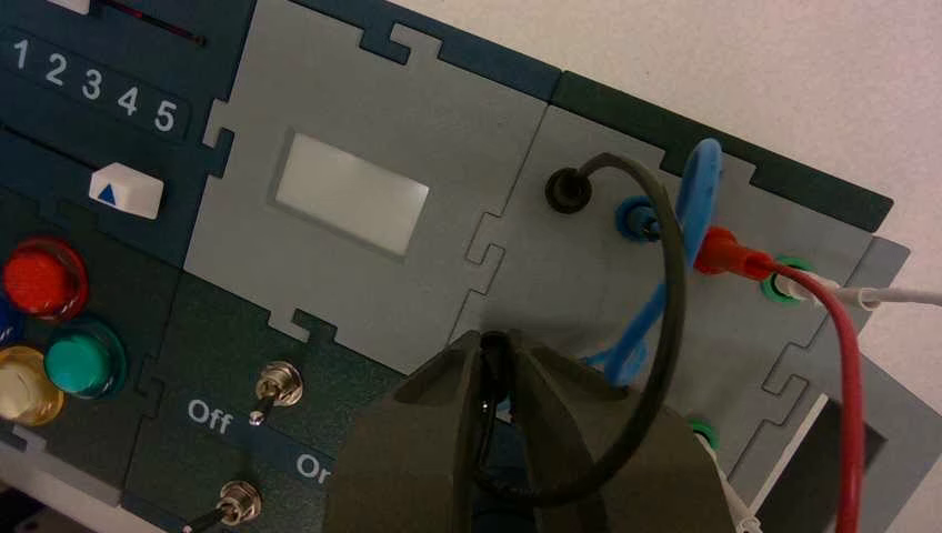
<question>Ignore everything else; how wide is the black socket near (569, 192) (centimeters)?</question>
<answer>1.4 cm</answer>
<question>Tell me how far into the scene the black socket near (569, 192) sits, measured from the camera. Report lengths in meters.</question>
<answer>0.141 m</answer>
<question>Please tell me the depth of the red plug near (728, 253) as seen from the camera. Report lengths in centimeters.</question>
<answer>12.6 cm</answer>
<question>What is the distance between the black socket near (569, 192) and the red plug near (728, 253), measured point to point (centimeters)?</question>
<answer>4.6 cm</answer>
